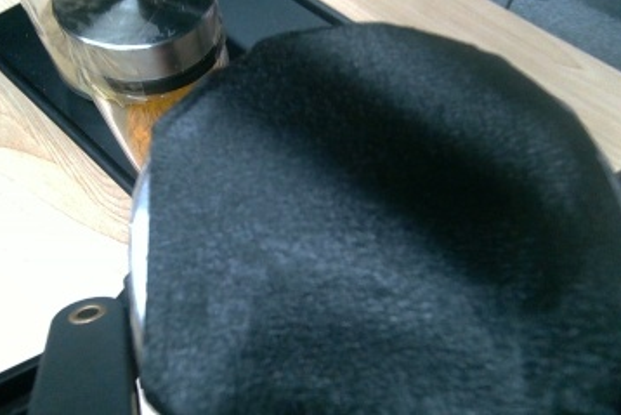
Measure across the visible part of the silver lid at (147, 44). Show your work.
Real size ≈ 4.5 cm
Edge pixels: (71, 44), (221, 44)
Size in the image = 221 − 71 = 150 px
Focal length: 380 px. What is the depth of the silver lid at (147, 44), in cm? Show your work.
Depth = focal length × real size ÷ size in the image = 380 × 4.5 ÷ 150 = 11.4 cm
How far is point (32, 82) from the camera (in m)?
0.248
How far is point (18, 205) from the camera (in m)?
0.223
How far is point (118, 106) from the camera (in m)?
0.131
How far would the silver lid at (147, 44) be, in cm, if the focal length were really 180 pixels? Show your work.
Depth = focal length × real size ÷ size in the image = 180 × 4.5 ÷ 150 = 5.4 cm
